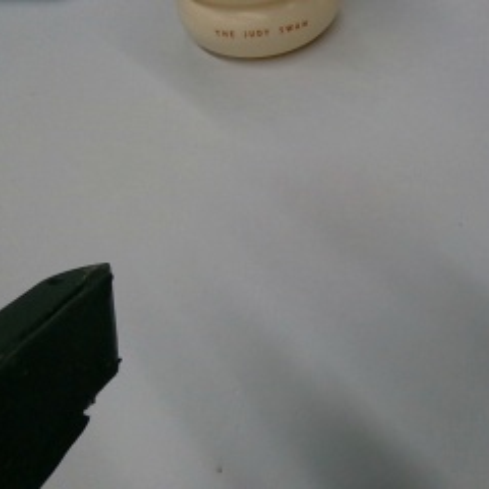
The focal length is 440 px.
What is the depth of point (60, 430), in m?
0.07
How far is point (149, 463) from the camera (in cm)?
14.8
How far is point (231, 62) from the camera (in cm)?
27.1
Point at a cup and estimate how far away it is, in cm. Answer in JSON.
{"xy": [259, 25], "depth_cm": 24.4}
